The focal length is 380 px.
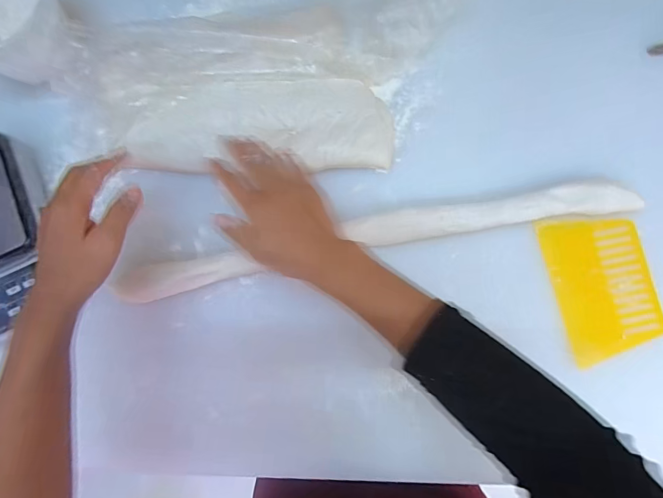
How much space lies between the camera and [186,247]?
0.432 metres

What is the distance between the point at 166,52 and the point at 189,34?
33 mm

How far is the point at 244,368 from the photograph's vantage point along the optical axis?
0.423m

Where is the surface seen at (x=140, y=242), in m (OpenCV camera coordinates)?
(-0.217, -0.008, 0.429)

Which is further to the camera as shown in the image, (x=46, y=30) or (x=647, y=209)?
(x=647, y=209)

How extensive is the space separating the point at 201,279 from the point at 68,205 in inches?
5.68

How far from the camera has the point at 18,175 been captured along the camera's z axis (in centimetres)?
42.1

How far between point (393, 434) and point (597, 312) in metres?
0.246

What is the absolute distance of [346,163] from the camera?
42.1 cm

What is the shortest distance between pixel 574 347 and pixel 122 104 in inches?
21.86

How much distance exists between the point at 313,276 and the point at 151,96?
0.942 ft

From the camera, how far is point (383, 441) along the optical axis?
1.271 feet

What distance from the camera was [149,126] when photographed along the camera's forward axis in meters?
0.429

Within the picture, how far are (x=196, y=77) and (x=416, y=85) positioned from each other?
255 mm

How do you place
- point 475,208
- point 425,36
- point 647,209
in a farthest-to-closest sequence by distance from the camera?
point 647,209, point 425,36, point 475,208

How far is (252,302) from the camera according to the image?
1.388 feet

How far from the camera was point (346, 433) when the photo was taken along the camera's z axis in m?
0.402

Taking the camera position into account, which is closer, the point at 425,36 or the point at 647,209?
the point at 425,36

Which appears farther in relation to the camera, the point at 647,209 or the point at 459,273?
the point at 647,209

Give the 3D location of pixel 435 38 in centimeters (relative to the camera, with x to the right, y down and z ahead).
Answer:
(12.1, -24.5, 44.0)

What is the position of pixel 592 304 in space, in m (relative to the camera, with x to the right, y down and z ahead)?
(0.271, 0.058, 0.392)

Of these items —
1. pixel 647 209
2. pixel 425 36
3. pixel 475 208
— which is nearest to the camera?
pixel 475 208

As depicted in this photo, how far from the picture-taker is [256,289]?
1.391 feet
